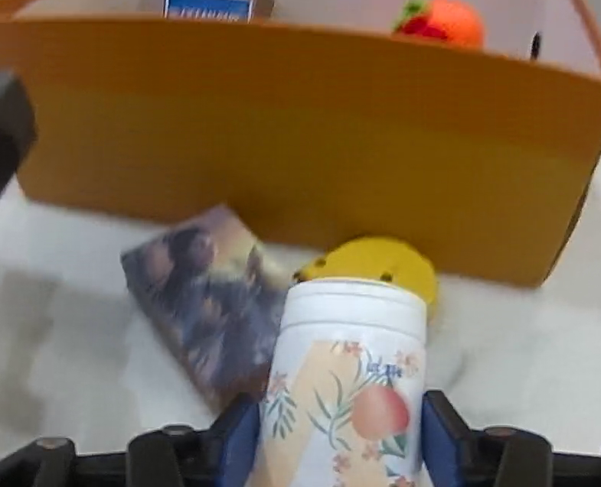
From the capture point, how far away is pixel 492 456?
96mm

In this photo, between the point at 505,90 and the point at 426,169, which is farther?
the point at 426,169

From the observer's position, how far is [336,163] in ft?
0.802

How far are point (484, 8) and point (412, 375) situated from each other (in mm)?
333

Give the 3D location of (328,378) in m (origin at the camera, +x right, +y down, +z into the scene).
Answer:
(0.006, 0.032, 0.132)

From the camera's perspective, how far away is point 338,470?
0.118 meters

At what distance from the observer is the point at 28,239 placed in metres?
0.294

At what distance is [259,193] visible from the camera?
0.879ft

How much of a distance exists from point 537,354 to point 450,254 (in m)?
0.062

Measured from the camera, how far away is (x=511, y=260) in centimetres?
25.9

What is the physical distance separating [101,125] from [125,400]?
128mm

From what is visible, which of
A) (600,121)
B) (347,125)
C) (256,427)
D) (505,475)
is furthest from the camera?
(347,125)

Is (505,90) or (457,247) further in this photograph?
(457,247)

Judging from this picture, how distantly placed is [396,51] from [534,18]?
23.1 centimetres

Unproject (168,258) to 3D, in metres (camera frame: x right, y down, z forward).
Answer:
(-0.058, 0.006, 0.249)

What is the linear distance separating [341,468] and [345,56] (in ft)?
0.492

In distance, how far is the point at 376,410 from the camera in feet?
0.414

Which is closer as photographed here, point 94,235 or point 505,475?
point 505,475

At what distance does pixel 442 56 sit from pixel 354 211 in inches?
3.43

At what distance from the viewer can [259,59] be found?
0.714 ft

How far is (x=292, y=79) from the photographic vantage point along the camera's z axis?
0.221 metres

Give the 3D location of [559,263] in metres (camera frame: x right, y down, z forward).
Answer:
(0.137, 0.010, 0.284)

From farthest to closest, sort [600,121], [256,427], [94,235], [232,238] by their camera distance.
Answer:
[94,235] > [232,238] > [600,121] > [256,427]
